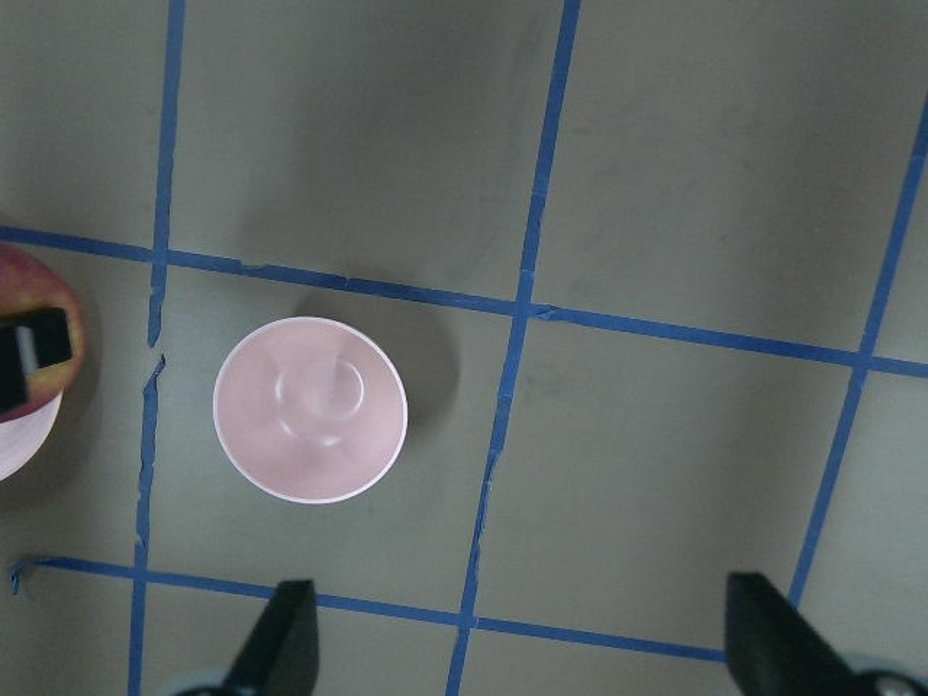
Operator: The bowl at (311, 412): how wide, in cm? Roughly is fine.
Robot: 12 cm
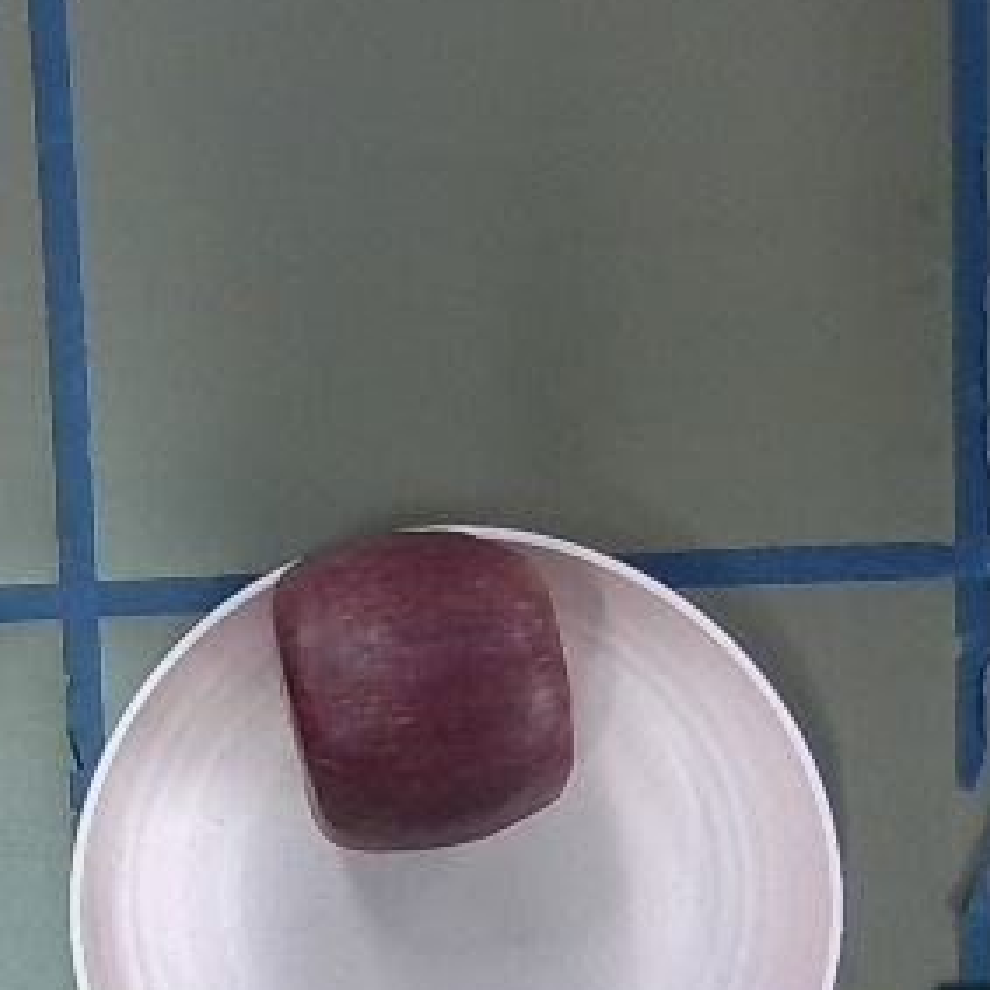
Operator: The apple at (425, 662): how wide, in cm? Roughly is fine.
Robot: 6 cm
